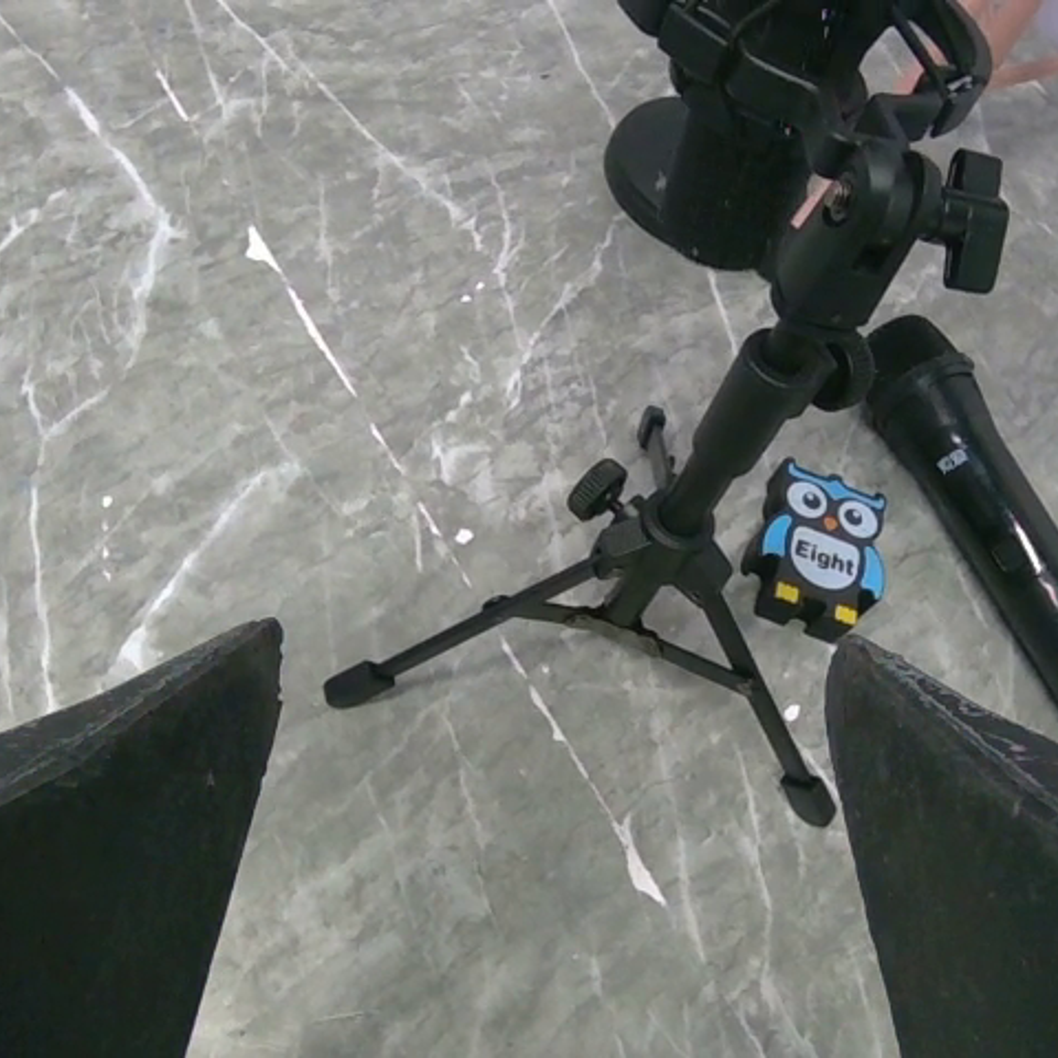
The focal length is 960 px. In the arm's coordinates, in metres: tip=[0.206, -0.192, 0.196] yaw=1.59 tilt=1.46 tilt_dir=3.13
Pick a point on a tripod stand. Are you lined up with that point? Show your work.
Tripod stand: pixel (887, 210)
Going straight down, the gripper lands at: (418, 892)
Offset right in the image ≈ 0.058 m
Offset up in the image ≈ 0.087 m
Image right, in the arm's axes = (cos(yaw), sin(yaw)) = (cos(1.59), sin(1.59)) = (-0.019, 1.000)
Image up, in the arm's axes = (-sin(yaw), cos(yaw)) = (-1.000, -0.019)
Move = offset right × image right + offset up × image up = 0.058 × (-0.019, 1.000) + 0.087 × (-1.000, -0.019) = (-0.088, 0.056) m
New position = tip + move = (0.206, -0.192) + (-0.088, 0.056) = (0.118, -0.136) m
Distance to move = √((-0.088)² + 0.056²) = 0.104 m
Lined up (within 0.02 m)? 0.104 ≥ 0.02, so no
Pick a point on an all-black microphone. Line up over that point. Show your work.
All-black microphone: pixel (926, 413)
Going straight down, the gripper lands at: (418, 892)
Offset right in the image ≈ 0.195 m
Offset up in the image ≈ 0.203 m
Image right, in the arm's axes = (cos(yaw), sin(yaw)) = (cos(1.59), sin(1.59)) = (-0.019, 1.000)
Image up, in the arm's axes = (-sin(yaw), cos(yaw)) = (-1.000, -0.019)
Move = offset right × image right + offset up × image up = 0.195 × (-0.019, 1.000) + 0.203 × (-1.000, -0.019) = (-0.207, 0.191) m
New position = tip + move = (0.206, -0.192) + (-0.207, 0.191) = (-0.001, -0.001) m
Distance to move = √((-0.207)² + 0.191²) = 0.282 m
Lined up before the move (within 0.02 m)? 0.282 ≥ 0.02, so no
